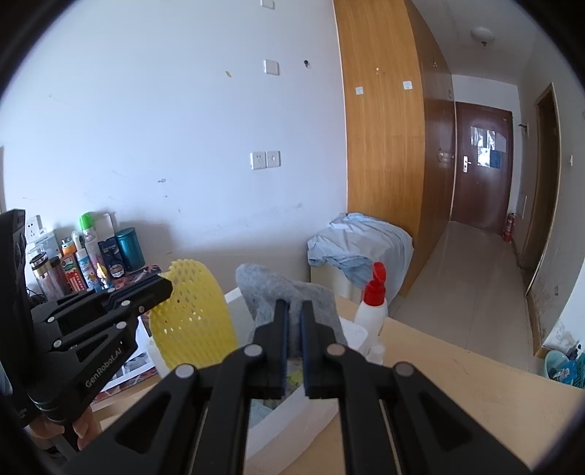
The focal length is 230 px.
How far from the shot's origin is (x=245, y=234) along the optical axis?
110.2 centimetres

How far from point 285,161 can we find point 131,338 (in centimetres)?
117.3

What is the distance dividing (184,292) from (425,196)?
153.4cm

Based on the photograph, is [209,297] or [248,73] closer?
[209,297]

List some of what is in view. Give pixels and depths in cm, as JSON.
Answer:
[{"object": "red cap", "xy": [373, 303], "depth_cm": 25.8}, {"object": "grey cloth", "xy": [271, 289], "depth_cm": 12.6}, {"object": "white foam box", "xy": [289, 409], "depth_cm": 13.6}, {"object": "wooden bench", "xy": [457, 369], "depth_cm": 27.3}]

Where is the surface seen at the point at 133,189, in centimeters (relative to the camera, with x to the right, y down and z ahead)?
(-59.8, -22.2, 66.3)

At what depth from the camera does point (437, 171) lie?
4.925 feet

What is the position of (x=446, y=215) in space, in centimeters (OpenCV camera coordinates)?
(210.4, -46.2, 254.2)

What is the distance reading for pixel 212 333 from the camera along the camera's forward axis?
0.593 feet

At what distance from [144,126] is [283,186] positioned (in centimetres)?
77.7

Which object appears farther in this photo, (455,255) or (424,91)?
(455,255)

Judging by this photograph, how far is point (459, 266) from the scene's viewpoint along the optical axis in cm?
187.6

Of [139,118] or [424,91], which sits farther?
[424,91]

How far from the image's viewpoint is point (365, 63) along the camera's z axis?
42.93 inches

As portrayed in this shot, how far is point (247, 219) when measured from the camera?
3.576ft

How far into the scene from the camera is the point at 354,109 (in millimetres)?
1326

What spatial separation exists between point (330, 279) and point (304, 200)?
20.19 inches

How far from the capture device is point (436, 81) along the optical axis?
1.22 metres
